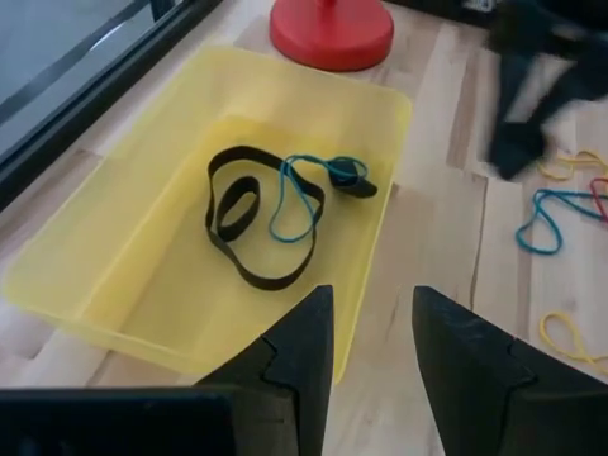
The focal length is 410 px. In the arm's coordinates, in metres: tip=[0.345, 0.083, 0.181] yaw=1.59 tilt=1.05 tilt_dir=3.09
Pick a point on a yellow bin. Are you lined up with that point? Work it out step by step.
Yellow bin: at (122, 272)
Where the gripper would land if lowered straight down: (320, 451)
Offset right in the picture ≈ -0.146 m
Offset up in the picture ≈ 0.108 m
Picture right, in the arm's axes = (cos(yaw), sin(yaw)) = (cos(1.59), sin(1.59)) = (-0.019, 1.000)
Picture up, in the arm's axes = (-sin(yaw), cos(yaw)) = (-1.000, -0.019)
Move = offset right × picture right + offset up × picture up = -0.146 × (-0.019, 1.000) + 0.108 × (-1.000, -0.019) = (-0.105, -0.148) m
Goal = tip + move = (0.345, 0.083) + (-0.105, -0.148) = (0.240, -0.065) m
Distance to move = √((-0.105)² + (-0.148)²) = 0.181 m
Lined up (within 0.02 m)? 0.181 ≥ 0.02, so no
